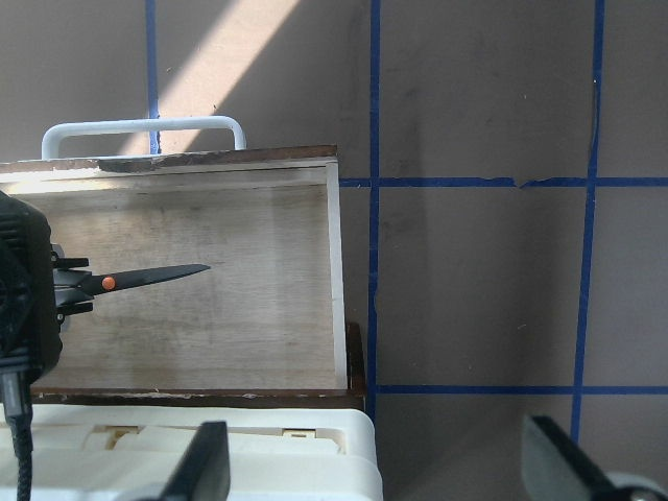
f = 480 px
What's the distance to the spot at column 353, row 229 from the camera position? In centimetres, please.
About 54.0 cm

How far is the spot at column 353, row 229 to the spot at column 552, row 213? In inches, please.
About 8.6 in

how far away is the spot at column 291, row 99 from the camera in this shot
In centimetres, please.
About 52.6 cm

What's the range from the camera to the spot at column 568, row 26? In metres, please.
About 0.510 m

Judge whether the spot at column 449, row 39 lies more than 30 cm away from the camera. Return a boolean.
True

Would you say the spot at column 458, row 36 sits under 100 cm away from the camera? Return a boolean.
True

